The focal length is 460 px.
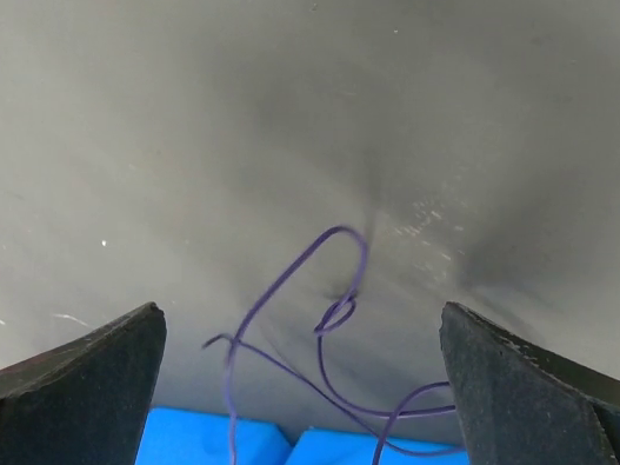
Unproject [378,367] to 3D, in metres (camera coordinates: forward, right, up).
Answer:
(0.200, 0.030, -0.059)

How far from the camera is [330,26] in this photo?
4.97 inches

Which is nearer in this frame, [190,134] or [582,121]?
[582,121]

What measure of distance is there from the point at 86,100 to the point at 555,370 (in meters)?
0.192

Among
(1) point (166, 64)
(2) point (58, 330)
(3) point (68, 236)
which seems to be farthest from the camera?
(2) point (58, 330)

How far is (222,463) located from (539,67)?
25.6 cm

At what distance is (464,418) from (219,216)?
0.120 metres

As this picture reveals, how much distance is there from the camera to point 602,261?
0.126m

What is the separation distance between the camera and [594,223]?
12.1cm

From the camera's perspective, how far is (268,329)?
0.729 ft

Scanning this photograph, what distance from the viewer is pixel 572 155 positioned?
0.115 meters

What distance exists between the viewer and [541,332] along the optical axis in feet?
0.489

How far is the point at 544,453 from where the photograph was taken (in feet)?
0.268

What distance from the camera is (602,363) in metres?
0.145

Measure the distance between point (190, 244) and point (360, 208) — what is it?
0.094 m

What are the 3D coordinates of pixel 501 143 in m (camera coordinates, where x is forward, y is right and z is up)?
(0.122, 0.051, 0.024)

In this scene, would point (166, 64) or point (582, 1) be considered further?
point (166, 64)

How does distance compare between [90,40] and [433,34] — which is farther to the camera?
[90,40]

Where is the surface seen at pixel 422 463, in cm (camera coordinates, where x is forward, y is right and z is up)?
(20.8, 5.2, -10.7)

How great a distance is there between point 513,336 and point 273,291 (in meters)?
0.114

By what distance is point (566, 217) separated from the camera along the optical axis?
12.4cm

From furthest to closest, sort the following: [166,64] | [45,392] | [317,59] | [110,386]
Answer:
1. [166,64]
2. [317,59]
3. [110,386]
4. [45,392]

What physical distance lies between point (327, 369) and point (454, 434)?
64mm
